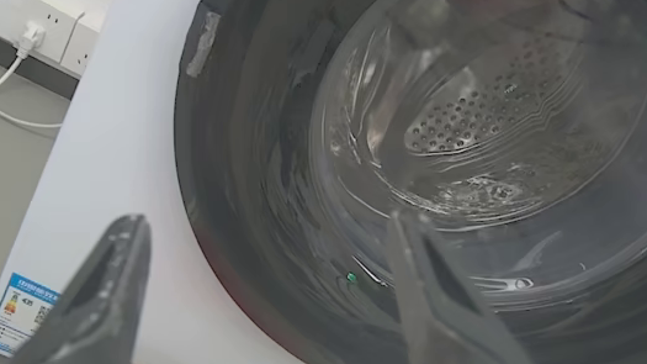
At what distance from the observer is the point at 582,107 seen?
1.627 feet

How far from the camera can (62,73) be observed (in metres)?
1.130

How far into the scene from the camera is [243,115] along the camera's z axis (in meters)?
0.442

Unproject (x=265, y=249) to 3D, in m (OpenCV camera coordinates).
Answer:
(-0.048, 0.056, 0.501)

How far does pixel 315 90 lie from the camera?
456mm

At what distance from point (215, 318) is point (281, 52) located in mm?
284

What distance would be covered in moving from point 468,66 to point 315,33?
0.135m

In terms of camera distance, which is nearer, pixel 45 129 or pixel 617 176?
pixel 617 176

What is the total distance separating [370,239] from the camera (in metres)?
0.536

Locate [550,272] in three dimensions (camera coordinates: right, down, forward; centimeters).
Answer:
(19.8, 7.8, 54.0)

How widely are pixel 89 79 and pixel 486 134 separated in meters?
0.324

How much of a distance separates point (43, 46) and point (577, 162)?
38.04 inches

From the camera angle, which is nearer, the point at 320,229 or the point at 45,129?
the point at 320,229

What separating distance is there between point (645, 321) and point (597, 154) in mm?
144

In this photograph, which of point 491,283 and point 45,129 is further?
point 45,129

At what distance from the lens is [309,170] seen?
0.489 meters

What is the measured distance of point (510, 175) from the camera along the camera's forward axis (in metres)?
0.535

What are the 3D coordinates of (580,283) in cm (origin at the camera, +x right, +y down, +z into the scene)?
(21.8, 8.6, 52.9)

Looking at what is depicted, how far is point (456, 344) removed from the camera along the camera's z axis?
0.255 ft

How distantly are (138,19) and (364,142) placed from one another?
20.3 centimetres

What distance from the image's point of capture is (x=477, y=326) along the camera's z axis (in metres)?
0.078
